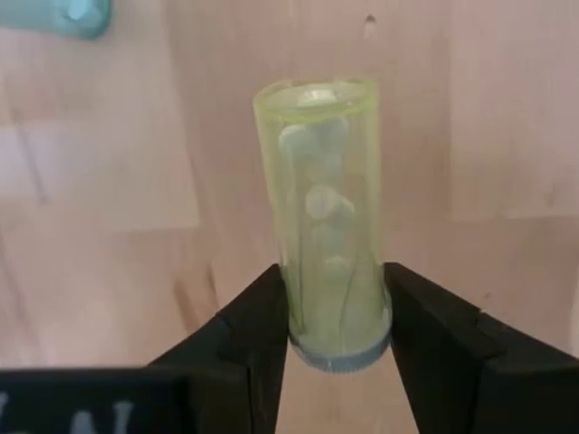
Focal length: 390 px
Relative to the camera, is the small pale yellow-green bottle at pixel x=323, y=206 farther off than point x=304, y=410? no
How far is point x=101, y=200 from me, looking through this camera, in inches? It's 6.3 in away.
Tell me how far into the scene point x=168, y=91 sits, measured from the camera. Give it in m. It's 0.143 m away.
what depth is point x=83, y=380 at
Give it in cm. Roughly 3.6 cm.
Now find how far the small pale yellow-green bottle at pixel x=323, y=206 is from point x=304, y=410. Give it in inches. approx 5.1 in
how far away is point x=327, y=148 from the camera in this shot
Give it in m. It's roughly 0.079 m from the lens.
